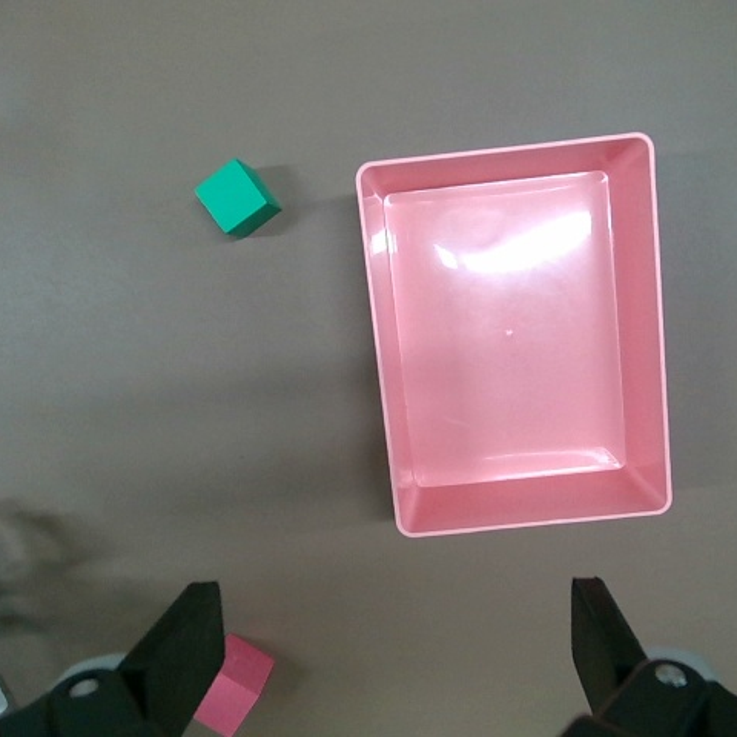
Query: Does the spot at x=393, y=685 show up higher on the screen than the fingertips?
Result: No.
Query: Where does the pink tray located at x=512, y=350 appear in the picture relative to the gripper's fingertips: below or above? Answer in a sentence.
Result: In the picture, the pink tray located at x=512, y=350 is above the gripper's fingertips.
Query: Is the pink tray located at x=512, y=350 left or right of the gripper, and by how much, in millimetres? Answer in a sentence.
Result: The lateral move that lines the hand up with the pink tray located at x=512, y=350 is 90 mm to the right.
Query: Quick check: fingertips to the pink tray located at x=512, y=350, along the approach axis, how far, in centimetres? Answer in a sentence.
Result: Along where the gripper points, the separation between its tips and the pink tray located at x=512, y=350 is 43.8 cm.
